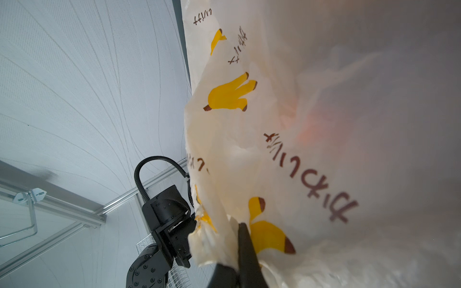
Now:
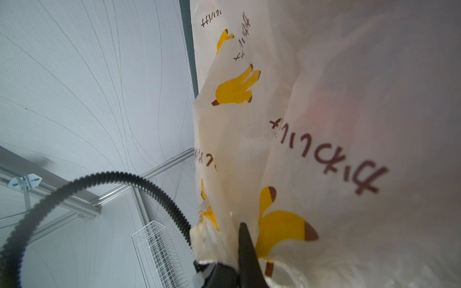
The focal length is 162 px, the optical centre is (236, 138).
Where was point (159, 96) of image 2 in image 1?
[158, 105]
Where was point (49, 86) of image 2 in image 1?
[50, 101]
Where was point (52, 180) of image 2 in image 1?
[57, 192]
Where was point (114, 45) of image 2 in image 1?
[112, 58]
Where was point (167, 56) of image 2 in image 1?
[165, 65]
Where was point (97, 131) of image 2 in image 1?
[99, 142]
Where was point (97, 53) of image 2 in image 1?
[96, 67]
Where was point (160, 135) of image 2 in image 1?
[161, 142]
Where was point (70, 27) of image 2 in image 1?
[68, 44]
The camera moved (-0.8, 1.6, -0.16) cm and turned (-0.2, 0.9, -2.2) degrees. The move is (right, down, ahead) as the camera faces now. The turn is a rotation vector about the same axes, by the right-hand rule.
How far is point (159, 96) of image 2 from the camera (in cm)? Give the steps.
Same point in image 1: (158, 105)
Lens distortion: small
Corrected for the turn = (158, 105) rotated by (0.2, -0.9, 2.2) degrees = (156, 101)
Parallax in y = 101 - 96 = 5 px, too small to triangulate
Depth ≈ 61.2 cm
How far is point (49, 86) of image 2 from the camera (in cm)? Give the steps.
Same point in image 1: (50, 101)
Lens distortion: small
Corrected for the turn = (50, 101) rotated by (0.2, -0.9, 2.2) degrees = (45, 92)
Parallax in y = 92 - 86 = 6 px, too small to triangulate
Depth ≈ 39.9 cm
